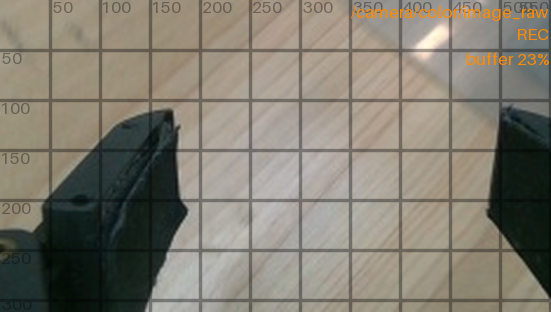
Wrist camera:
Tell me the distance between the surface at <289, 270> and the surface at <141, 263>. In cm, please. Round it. 9 centimetres
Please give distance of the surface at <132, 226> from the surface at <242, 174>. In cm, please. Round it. 10 centimetres
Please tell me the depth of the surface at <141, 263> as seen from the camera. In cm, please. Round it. 8 centimetres
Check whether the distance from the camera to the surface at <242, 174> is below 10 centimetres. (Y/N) N
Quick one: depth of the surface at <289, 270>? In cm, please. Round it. 17 centimetres
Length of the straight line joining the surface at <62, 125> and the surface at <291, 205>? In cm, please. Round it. 9 centimetres
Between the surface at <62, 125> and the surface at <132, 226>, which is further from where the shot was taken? The surface at <62, 125>
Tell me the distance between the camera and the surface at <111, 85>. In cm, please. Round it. 19 centimetres
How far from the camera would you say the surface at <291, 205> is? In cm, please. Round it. 18 centimetres
